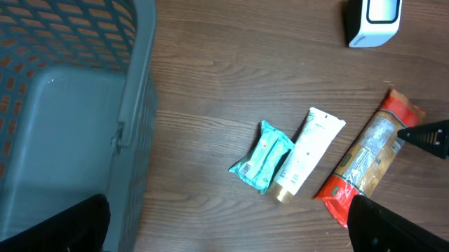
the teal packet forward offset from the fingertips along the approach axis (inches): 11
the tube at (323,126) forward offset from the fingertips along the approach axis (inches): 14
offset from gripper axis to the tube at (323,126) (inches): 8 right; 5 down
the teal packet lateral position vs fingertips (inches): 2 right
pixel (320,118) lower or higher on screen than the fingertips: higher
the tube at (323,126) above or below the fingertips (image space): above
